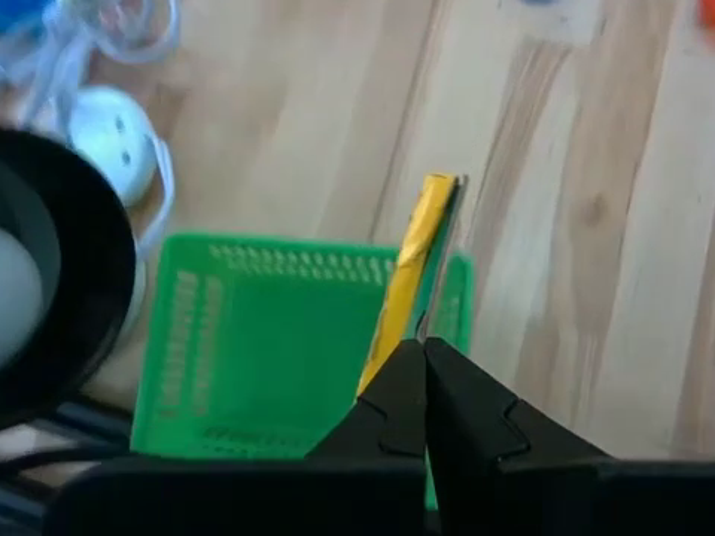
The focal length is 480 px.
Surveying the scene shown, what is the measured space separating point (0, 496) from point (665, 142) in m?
0.44

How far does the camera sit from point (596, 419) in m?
0.26

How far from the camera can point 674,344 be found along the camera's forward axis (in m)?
0.26

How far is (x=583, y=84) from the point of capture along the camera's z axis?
0.28 meters

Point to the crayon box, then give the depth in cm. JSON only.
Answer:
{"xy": [413, 276], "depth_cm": 11.6}

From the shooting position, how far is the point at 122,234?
216mm

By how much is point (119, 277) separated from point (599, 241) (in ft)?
0.82

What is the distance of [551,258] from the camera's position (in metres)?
0.27

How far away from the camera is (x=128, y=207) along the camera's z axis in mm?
306

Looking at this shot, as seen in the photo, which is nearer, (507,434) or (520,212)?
(507,434)

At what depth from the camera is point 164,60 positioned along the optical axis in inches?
12.55

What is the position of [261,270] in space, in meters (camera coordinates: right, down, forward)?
(-0.054, 0.001, 0.276)

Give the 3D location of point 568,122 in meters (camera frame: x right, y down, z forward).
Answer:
(0.125, -0.086, 0.280)

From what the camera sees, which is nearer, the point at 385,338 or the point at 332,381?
the point at 385,338

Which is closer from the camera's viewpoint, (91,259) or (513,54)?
(91,259)

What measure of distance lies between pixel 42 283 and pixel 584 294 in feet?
0.88

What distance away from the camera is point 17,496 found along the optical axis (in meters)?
0.28

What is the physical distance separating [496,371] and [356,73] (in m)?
0.20
